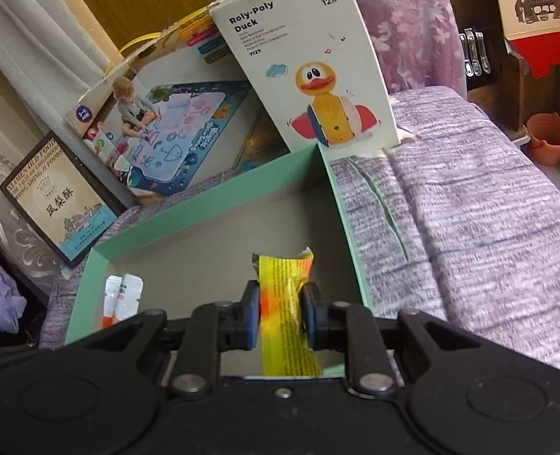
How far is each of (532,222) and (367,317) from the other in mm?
267

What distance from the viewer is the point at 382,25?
0.39 metres

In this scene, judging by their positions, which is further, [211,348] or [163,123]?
[163,123]

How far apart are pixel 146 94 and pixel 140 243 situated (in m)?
0.22

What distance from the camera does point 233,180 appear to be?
36.6cm

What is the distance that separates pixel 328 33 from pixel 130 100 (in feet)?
0.96

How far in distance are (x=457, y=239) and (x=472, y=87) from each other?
57.4 centimetres

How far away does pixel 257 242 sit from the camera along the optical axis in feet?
1.19

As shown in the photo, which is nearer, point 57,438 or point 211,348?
point 57,438

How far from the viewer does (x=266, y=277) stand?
0.14 meters

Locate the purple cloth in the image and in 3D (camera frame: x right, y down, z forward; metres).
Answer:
[483, 204], at (0.202, -0.021, 0.269)

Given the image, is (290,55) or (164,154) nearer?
(290,55)

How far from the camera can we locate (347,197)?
350 millimetres

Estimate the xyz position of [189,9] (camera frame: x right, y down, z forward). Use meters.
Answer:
(-0.130, -0.307, 0.361)

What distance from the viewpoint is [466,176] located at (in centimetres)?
30.1

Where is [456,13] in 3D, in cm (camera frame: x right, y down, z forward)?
(40.3, -48.2, 52.1)

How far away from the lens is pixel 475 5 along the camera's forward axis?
19.19 inches

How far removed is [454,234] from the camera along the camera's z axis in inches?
10.29
